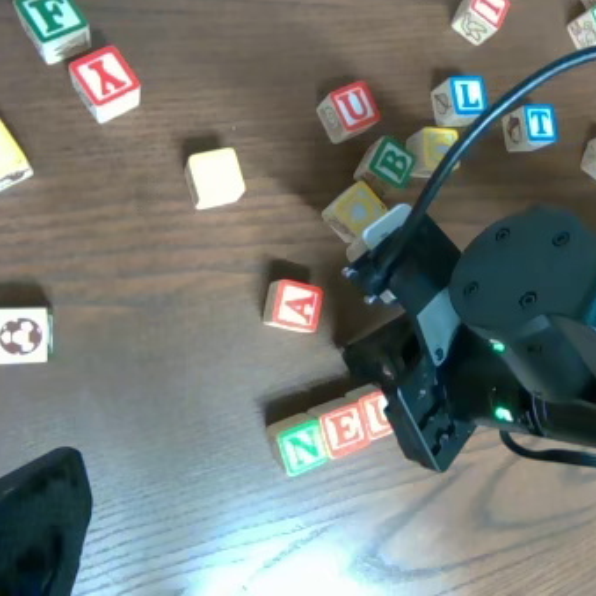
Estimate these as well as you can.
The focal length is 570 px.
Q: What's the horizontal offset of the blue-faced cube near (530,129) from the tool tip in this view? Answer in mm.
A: Right 135 mm.
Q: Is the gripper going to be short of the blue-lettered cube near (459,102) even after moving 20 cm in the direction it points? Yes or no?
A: Yes.
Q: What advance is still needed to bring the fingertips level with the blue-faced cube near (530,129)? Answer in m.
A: 0.396 m.
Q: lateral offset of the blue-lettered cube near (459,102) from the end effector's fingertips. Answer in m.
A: Right 0.075 m.
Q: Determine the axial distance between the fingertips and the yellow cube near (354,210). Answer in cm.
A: 30.8 cm.
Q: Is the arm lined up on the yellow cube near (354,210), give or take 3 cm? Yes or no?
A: No.
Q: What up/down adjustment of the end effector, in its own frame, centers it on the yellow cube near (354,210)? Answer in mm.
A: Down 59 mm.
